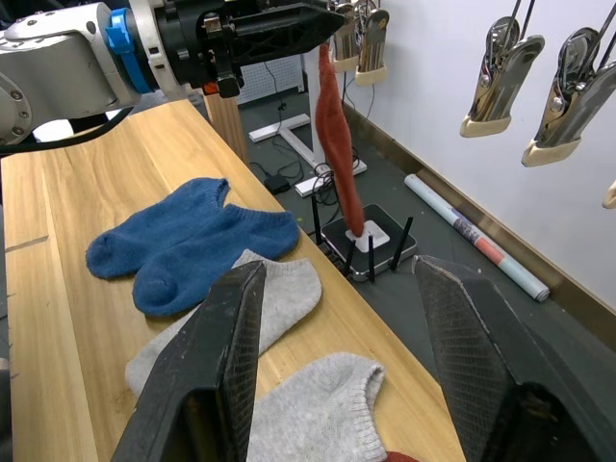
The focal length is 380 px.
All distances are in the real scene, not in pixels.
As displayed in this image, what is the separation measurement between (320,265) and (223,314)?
0.30m

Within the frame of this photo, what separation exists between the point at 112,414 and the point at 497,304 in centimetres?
31.4

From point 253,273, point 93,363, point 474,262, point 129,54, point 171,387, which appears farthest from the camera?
point 474,262

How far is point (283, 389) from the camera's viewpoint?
28.2cm

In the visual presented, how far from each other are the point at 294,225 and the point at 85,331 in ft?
0.73

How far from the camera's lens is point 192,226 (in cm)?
41.6

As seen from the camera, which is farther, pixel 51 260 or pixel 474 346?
pixel 51 260

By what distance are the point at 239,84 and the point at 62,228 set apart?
33.9 centimetres

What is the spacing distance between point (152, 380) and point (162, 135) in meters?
0.57

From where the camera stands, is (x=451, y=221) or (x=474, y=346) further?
(x=451, y=221)

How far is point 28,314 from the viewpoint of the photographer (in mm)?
359

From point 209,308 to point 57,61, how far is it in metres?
0.20

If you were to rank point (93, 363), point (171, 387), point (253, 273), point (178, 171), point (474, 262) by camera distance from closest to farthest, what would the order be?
point (171, 387) < point (253, 273) < point (93, 363) < point (178, 171) < point (474, 262)

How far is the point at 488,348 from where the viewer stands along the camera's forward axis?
0.207ft

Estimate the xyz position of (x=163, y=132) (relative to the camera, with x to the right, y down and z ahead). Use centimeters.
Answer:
(-22.5, -15.2, 57.5)

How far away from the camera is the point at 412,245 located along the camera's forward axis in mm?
1201

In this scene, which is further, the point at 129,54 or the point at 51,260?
the point at 51,260

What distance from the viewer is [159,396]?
0.06 meters

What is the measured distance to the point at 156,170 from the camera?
0.51 m

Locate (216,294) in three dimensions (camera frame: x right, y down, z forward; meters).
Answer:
(-0.019, 0.013, 0.078)

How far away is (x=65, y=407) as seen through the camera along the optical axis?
0.29m

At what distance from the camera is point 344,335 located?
1.040 feet

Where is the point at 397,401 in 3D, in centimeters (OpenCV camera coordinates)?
(6.7, 12.8, 27.8)
